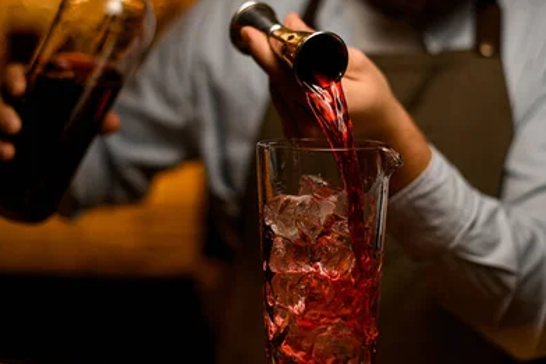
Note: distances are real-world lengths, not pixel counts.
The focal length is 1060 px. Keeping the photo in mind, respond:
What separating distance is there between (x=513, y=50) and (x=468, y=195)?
58 cm

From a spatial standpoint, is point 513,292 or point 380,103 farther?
point 513,292

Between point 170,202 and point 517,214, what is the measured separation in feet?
6.05

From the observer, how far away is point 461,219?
1.40 meters

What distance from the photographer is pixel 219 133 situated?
2.03 m

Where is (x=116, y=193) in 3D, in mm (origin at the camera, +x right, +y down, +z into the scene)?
(-309, 22, 2089)

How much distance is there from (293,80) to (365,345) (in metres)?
0.29

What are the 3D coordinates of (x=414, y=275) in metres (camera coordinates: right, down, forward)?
(0.24, 0.16, 1.80)

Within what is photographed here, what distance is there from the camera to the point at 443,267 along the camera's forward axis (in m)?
1.49

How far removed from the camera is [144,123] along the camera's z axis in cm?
209

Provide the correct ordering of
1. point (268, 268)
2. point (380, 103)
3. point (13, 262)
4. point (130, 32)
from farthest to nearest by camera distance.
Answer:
point (13, 262) > point (130, 32) > point (380, 103) > point (268, 268)

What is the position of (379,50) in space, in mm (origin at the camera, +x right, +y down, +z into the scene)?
(201, -247, 1994)

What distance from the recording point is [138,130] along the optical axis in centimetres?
209

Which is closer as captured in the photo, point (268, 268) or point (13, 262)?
point (268, 268)

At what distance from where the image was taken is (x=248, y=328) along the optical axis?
1.98 metres

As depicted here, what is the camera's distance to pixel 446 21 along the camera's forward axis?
6.48ft

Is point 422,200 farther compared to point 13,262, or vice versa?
point 13,262

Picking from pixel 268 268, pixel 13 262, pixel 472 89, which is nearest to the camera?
pixel 268 268

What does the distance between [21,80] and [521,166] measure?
0.84m

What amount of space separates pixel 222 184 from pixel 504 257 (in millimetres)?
685

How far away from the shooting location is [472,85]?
1.87 meters

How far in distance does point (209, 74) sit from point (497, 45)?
54 centimetres

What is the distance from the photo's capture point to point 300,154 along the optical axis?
0.95m
